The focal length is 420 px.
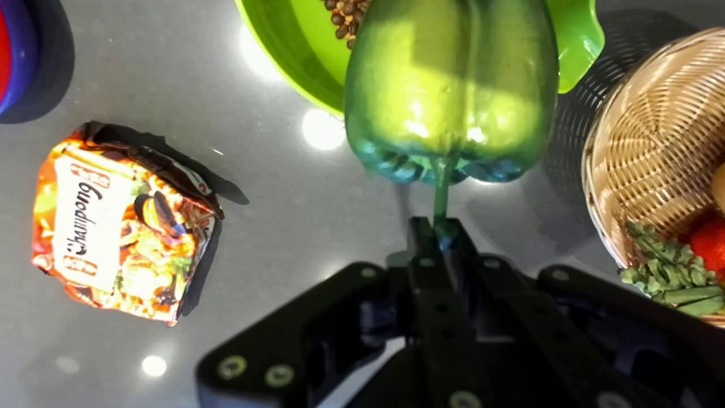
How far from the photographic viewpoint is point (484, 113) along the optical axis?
134 millimetres

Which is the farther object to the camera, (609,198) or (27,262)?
(27,262)

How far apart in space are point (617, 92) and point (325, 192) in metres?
0.217

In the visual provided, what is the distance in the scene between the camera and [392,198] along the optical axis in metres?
0.346

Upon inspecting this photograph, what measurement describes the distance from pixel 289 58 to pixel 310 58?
2.8cm

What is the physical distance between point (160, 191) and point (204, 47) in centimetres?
11.2

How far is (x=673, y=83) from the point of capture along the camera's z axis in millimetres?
293

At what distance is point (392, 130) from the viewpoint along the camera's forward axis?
141 millimetres

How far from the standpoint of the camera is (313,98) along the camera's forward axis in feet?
0.761

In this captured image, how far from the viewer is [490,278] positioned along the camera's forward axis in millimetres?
120

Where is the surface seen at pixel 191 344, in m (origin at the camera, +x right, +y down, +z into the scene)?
(-0.173, 0.141, 0.418)

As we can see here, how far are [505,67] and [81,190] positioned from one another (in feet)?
1.034

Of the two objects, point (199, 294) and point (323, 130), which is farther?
point (199, 294)

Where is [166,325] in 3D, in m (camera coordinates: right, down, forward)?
(-0.194, 0.120, 0.411)

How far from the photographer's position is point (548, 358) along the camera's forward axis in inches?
3.25

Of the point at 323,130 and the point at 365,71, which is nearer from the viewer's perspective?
the point at 365,71

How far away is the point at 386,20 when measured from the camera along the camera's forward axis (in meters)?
0.139

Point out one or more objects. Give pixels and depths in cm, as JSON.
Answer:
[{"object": "shiny green bell pepper", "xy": [447, 96], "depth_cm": 13.3}]
